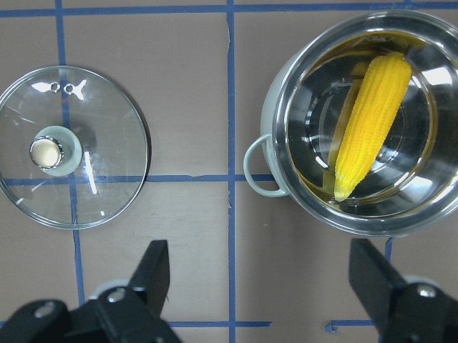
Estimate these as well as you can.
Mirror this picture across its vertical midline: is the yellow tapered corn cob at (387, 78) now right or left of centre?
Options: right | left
left
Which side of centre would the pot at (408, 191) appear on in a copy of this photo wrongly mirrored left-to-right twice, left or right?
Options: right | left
right
